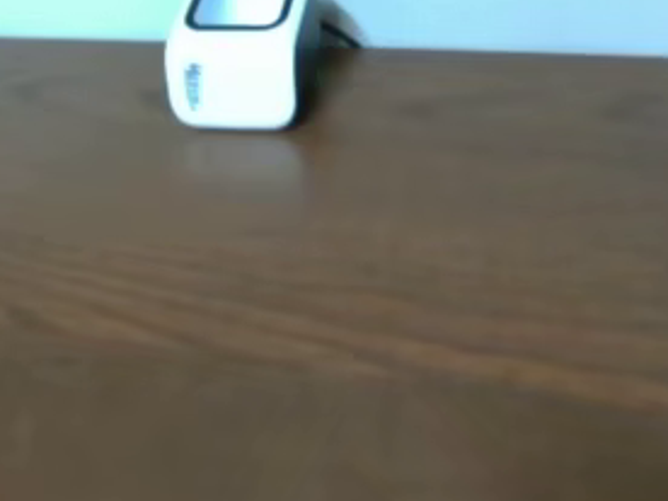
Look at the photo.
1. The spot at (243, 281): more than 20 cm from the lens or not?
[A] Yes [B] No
A
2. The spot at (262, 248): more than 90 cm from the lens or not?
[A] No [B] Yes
A
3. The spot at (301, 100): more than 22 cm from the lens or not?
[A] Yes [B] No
A
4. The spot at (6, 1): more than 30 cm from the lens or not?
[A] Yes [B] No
A
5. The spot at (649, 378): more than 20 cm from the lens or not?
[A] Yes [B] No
A
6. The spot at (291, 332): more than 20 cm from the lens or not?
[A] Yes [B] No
A
